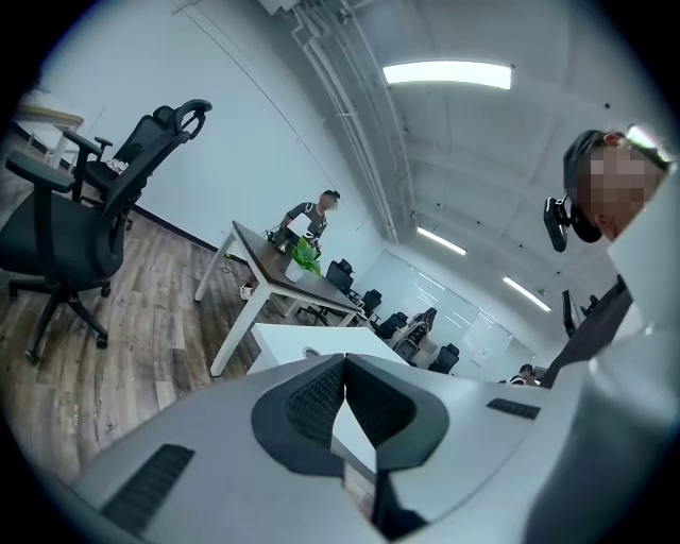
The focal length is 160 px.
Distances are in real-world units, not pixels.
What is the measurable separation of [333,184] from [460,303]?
416.1 centimetres

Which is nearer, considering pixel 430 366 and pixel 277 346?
pixel 277 346

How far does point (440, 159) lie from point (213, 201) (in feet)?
12.674

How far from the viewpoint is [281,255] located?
119.9 centimetres

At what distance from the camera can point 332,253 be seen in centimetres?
385.0

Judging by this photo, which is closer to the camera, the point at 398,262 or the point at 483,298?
the point at 483,298

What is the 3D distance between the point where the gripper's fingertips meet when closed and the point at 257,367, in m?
0.363

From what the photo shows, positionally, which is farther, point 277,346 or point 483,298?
point 483,298

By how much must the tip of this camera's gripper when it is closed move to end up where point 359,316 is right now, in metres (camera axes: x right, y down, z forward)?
(0.373, 0.910, 3.480)

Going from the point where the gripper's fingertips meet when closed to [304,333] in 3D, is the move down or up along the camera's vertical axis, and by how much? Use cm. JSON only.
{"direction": "down", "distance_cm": 11.7}

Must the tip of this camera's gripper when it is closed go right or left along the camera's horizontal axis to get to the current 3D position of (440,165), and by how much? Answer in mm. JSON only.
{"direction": "right", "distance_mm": 1854}

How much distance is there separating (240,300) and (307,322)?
1.040 meters

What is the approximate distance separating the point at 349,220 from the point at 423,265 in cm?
249.1

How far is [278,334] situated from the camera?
1.143 ft

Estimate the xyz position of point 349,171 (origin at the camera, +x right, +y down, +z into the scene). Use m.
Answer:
(0.124, -2.098, 2.963)

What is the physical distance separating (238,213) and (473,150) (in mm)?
3867

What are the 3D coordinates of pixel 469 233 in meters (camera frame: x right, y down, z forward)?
(2.953, -0.958, 3.149)

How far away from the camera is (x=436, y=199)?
346.7cm

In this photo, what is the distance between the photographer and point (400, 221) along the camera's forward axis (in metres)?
4.656

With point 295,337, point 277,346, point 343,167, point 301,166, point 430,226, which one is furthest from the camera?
point 430,226

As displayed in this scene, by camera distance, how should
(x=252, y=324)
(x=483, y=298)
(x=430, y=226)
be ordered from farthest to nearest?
(x=430, y=226) > (x=483, y=298) > (x=252, y=324)

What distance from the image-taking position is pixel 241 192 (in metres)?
1.932

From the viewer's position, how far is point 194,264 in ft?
4.778

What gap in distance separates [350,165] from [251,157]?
1.904 metres

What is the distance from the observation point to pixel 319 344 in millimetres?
440

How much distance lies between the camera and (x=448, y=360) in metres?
2.967

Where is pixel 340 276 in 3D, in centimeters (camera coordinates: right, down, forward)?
(-4.2, 4.9, 278.8)
